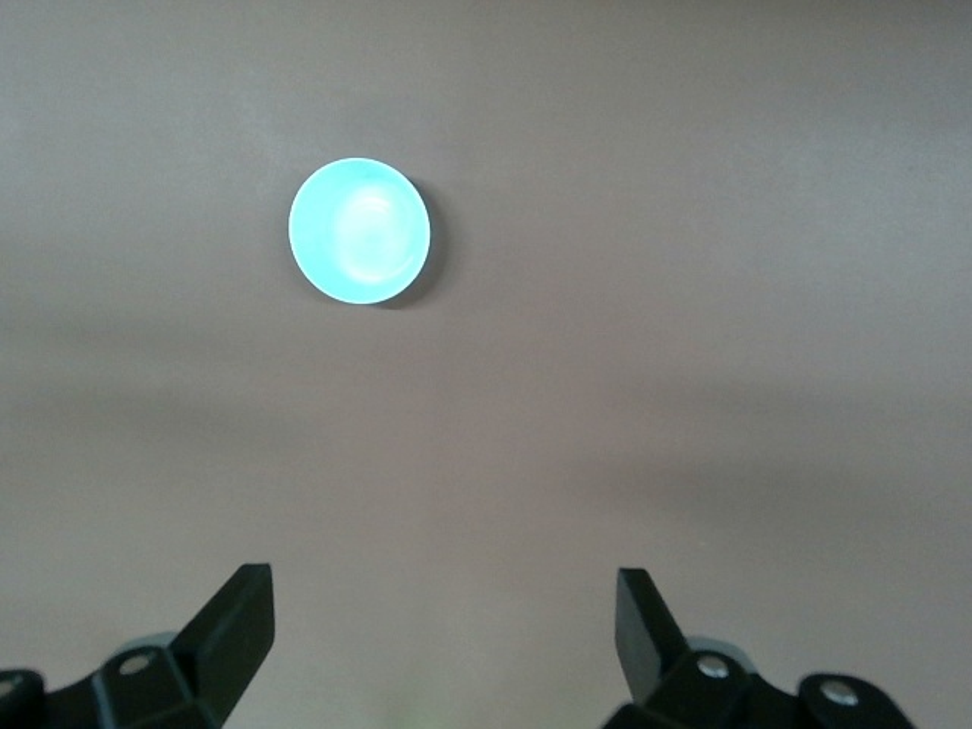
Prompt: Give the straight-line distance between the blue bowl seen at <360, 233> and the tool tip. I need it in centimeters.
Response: 42.2cm

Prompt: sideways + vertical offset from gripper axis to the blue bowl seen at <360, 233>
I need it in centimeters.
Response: left: 10.2cm; up: 13.7cm

